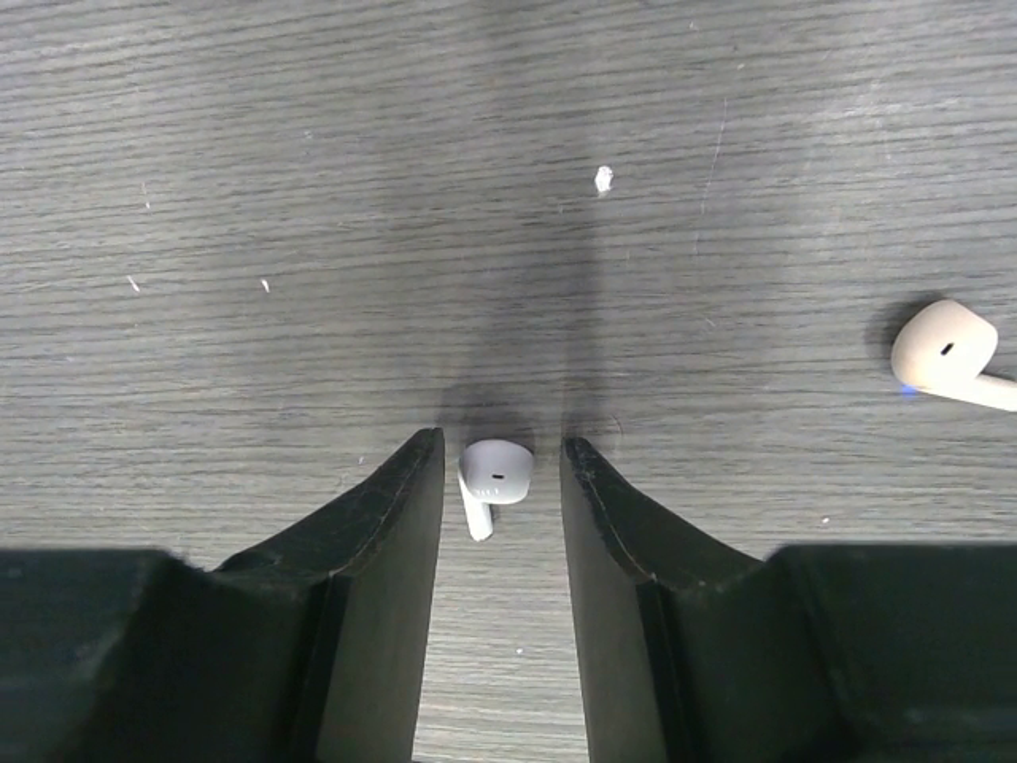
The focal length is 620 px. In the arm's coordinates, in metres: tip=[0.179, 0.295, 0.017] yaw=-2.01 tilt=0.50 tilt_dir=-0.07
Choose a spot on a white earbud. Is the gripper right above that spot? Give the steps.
White earbud: pixel (496, 468)
Going straight down, the gripper lands at: (499, 455)
Gap right in the picture ≈ 0.000 m
Gap up in the picture ≈ -0.001 m
Picture right, in the arm's axes = (cos(yaw), sin(yaw)) = (cos(-2.01), sin(-2.01)) = (-0.425, -0.905)
Picture up, in the arm's axes = (-sin(yaw), cos(yaw)) = (0.905, -0.425)
Move = gap right × picture right + gap up × picture up = 0.000 × (-0.425, -0.905) + (-0.001) × (0.905, -0.425) = (-0.001, 0.000) m
Goal = tip + move = (0.179, 0.295) + (-0.001, 0.000) = (0.178, 0.295) m
Length of the move = √((-0.001)² + 0.000²) = 0.001 m
Lined up (within 0.02 m)? 0.001 < 0.02, so yes
